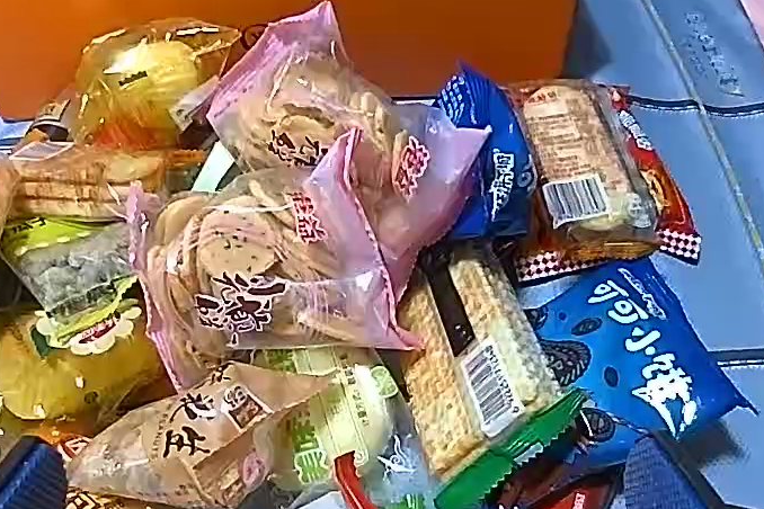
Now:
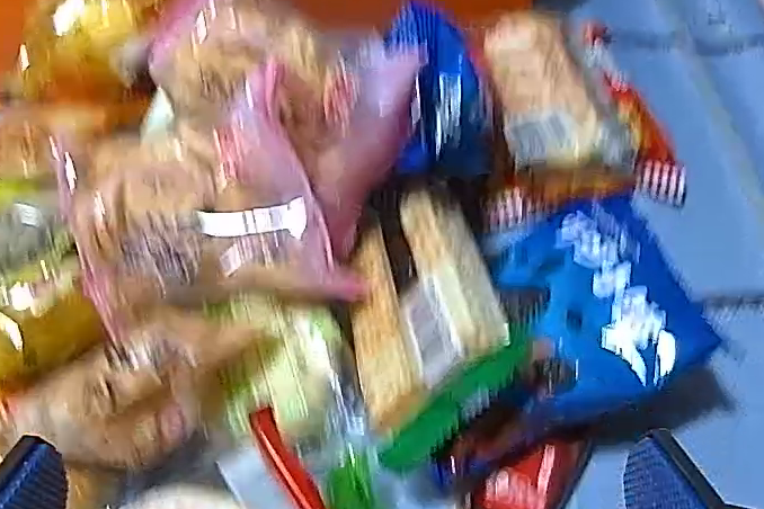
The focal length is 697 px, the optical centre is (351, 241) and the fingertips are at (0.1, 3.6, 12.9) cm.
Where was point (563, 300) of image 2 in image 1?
[601, 358]
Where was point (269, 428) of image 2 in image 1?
[351, 478]
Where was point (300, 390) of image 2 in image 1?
[360, 437]
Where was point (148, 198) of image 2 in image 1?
[222, 253]
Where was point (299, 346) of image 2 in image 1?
[358, 395]
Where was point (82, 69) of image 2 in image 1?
[143, 115]
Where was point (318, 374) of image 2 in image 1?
[376, 422]
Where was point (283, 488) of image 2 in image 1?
out of view
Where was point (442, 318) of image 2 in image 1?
[501, 375]
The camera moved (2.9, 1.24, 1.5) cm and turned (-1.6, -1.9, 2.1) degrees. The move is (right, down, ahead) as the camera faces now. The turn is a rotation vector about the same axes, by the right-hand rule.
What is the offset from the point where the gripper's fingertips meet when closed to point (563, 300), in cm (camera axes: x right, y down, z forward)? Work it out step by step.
Match in image 1: (601, 358)
Lens distortion: too large to triangulate
Depth ≈ 21.4 cm
Right of the camera ≈ 6.8 cm
Down from the camera ≈ 1.9 cm
From the fingertips = (right, down, depth) - fingertips = (6.8, 1.9, 21.4) - (0.1, 3.6, 12.9) = (6.7, -1.7, 8.5) cm
Is that point where the fingertips would close? no
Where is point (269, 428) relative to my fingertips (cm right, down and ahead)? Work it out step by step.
Match in image 1: (351, 478)
Lens distortion: small
Corrected for the turn = (351, 478) rotated by (1.6, 1.9, -2.1) degrees = (382, 456)
Disparity in x = 382 - 269 = 113 px
Pixels from centre = 382 - 351 = 31 px
Depth = (focal length · move right - pixels from centre · move ahead) / disparity = (697 · 2.9 - 31 · 1.5) / 113 = (2021.3 - 46.5) / 113 = 1974.8 / 113 = 17.5 cm
Right of the camera = (x - centre x) · depth / focal length = (269 - 351) · 17.5 / 697 = -2.1 cm
Down from the camera = (y - centre y) · depth / focal length = (428 - 241) · 17.5 / 697 = 4.7 cm
From the fingertips = (right, down, depth) - fingertips = (-2.1, 4.7, 17.5) - (0.1, 3.6, 12.9) = (-2.2, 1.1, 4.6) cm
Is that point where the fingertips would close? no
